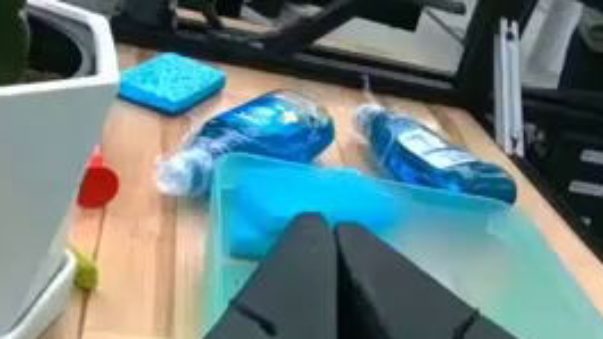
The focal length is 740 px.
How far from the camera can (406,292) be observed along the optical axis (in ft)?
0.266

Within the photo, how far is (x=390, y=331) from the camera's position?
74 mm

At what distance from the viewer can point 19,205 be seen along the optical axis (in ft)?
0.964

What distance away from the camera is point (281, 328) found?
7.2cm

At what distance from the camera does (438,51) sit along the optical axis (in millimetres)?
907

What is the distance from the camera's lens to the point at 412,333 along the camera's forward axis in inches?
2.84

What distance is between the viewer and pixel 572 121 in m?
0.823

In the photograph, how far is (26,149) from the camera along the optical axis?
27.8cm

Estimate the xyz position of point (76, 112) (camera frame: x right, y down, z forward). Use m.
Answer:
(-0.090, -0.023, 0.289)

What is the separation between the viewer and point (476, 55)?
823mm
